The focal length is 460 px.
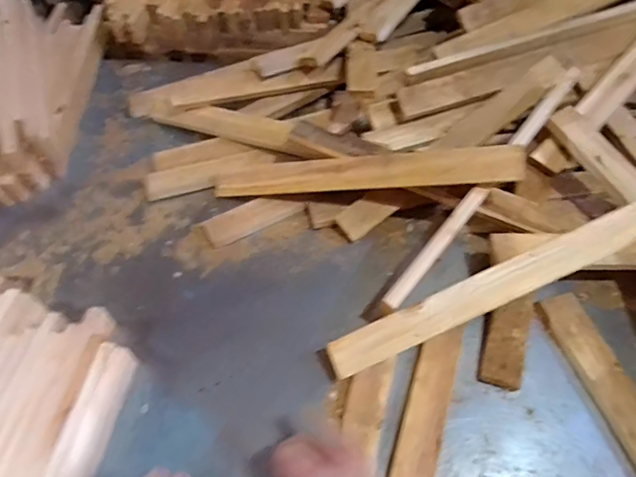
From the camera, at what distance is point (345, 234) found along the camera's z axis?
2.464ft

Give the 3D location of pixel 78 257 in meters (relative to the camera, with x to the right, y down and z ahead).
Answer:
(-0.390, 0.031, 0.764)

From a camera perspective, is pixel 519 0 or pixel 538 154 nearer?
pixel 538 154

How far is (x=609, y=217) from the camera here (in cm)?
64.0

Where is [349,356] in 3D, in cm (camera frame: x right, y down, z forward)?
(4.2, 15.4, 60.1)

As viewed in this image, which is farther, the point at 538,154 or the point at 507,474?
the point at 538,154

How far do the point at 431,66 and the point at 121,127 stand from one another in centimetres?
62.5

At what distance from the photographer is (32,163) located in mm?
827

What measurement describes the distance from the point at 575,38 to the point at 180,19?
0.82 meters

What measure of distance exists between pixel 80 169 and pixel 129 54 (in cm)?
40.0

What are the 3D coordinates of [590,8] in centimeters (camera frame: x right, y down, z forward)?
(50.3, -42.4, 84.0)

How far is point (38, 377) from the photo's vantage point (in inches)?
23.55

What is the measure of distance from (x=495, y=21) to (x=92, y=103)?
0.83 meters

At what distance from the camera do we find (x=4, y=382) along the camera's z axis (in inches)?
23.67

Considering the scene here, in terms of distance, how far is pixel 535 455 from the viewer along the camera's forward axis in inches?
22.32

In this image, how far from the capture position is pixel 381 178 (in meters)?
0.70

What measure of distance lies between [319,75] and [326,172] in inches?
11.40

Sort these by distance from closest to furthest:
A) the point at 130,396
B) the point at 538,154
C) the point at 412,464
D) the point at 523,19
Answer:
1. the point at 412,464
2. the point at 130,396
3. the point at 538,154
4. the point at 523,19

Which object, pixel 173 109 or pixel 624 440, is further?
pixel 173 109

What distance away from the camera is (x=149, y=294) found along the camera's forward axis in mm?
722

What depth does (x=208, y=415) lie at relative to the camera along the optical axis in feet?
1.97

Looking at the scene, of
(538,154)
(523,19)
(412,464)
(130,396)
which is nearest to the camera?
(412,464)

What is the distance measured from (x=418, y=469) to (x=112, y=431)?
382mm
